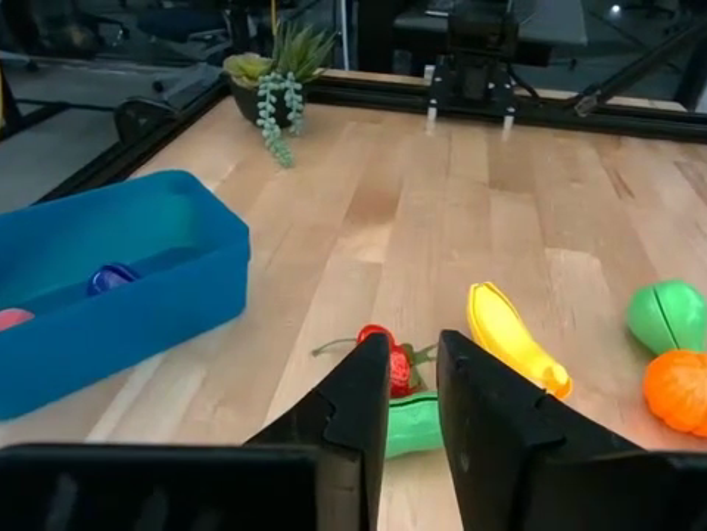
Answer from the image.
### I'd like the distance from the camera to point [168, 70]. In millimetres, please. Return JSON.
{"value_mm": 3377}

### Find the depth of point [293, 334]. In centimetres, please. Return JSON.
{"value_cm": 33.3}

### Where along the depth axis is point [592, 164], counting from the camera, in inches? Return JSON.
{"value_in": 22.4}

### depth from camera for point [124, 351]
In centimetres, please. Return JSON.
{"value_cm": 29.9}

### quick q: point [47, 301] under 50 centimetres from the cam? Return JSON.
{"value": true}

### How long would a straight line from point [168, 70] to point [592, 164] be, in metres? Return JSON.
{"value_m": 3.454}

